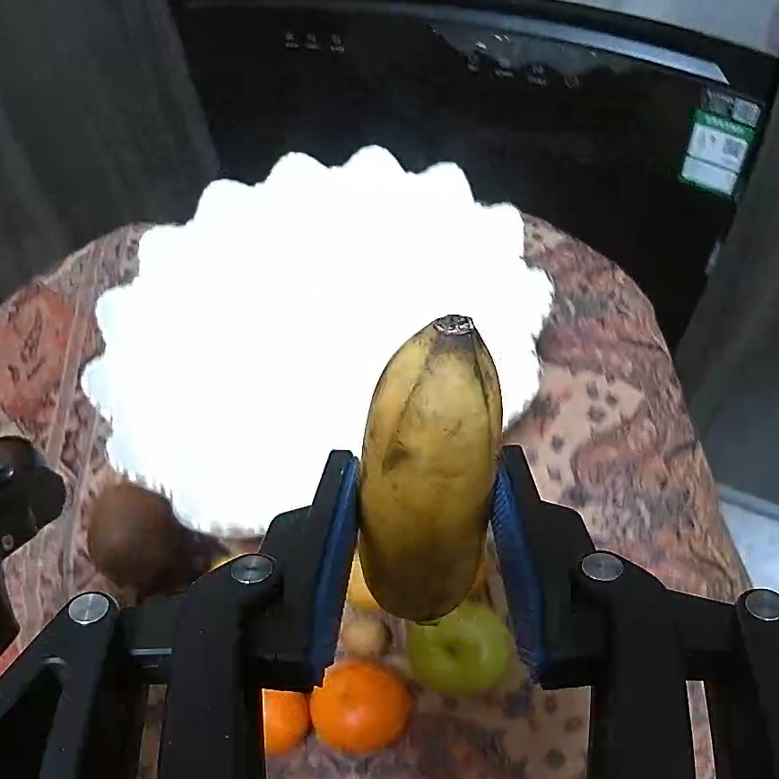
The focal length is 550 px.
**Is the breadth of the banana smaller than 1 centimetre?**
No

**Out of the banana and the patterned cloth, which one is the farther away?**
The patterned cloth

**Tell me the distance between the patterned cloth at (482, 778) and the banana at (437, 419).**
23.5 centimetres

